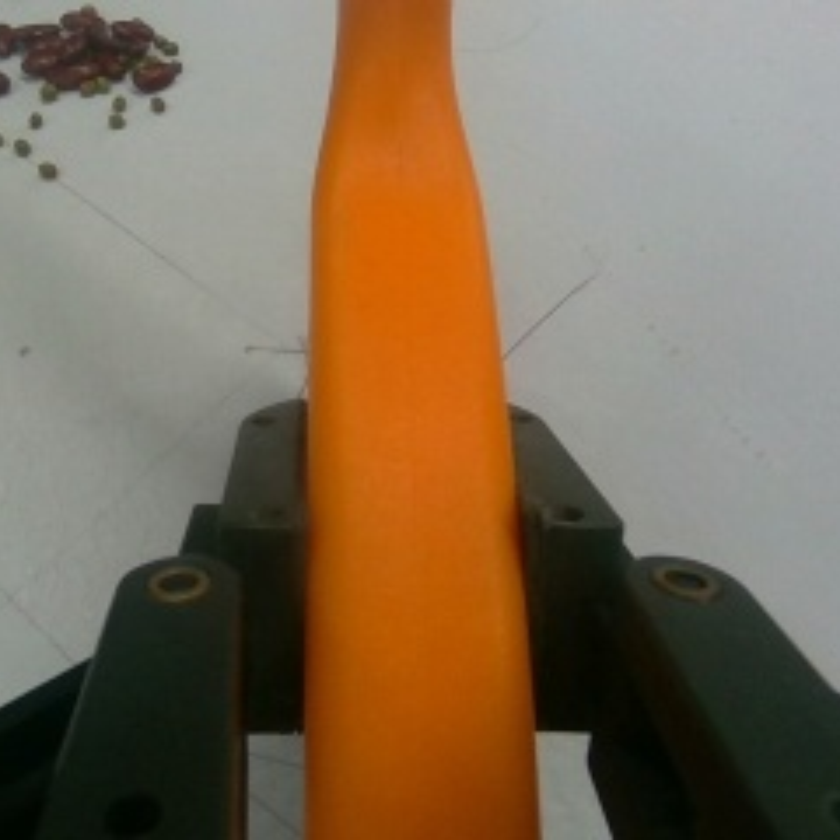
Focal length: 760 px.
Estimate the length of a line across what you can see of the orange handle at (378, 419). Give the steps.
Real span ≈ 2.2 cm
Edge pixels: (309, 419), (505, 419)
Span in the image = 505 - 309 = 196 px
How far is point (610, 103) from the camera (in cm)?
26.2
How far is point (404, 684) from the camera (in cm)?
7.3
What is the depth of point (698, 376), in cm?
20.8
